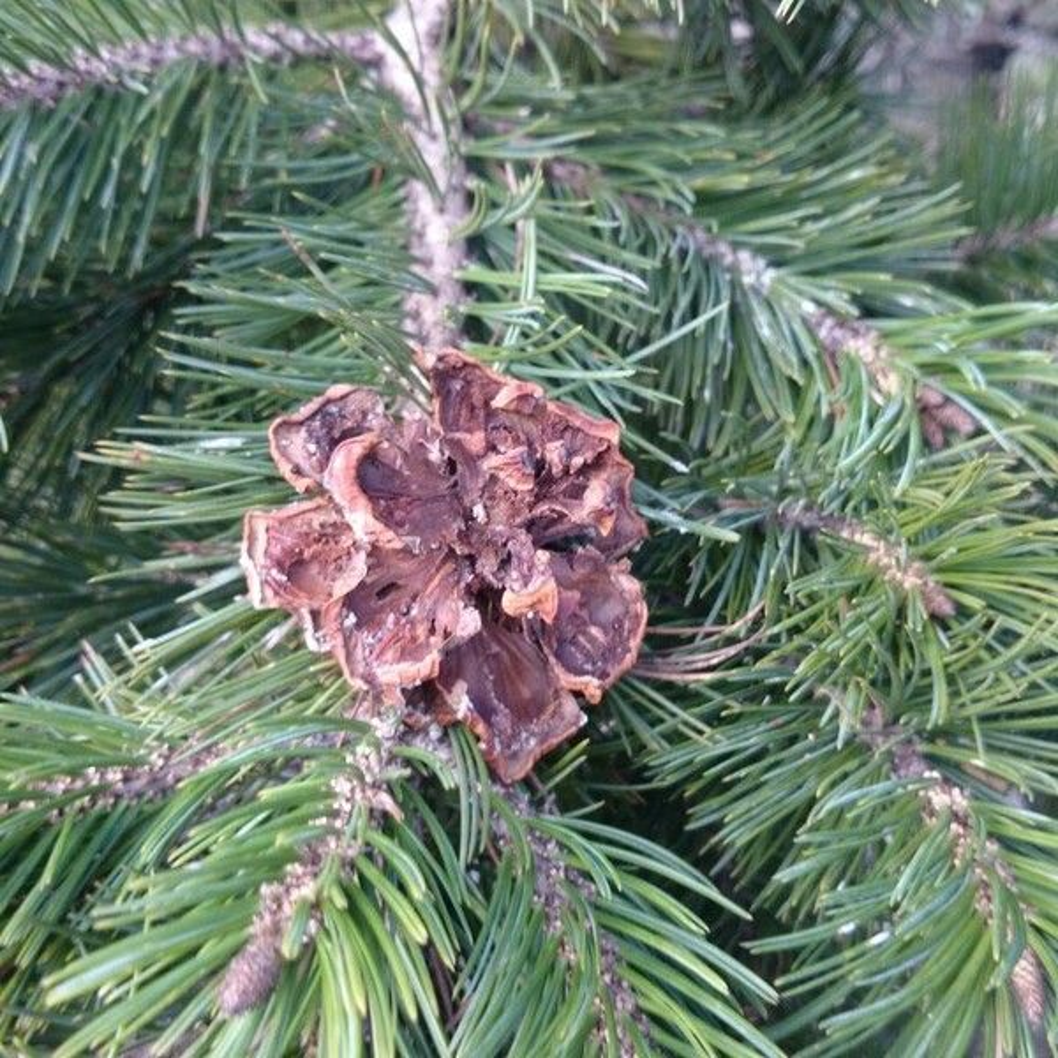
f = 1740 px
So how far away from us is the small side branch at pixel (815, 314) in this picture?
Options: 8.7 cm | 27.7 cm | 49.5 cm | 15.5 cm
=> 27.7 cm
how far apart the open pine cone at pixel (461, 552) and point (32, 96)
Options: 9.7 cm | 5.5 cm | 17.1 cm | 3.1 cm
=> 9.7 cm
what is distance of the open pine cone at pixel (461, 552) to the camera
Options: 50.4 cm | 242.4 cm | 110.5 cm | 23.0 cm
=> 23.0 cm
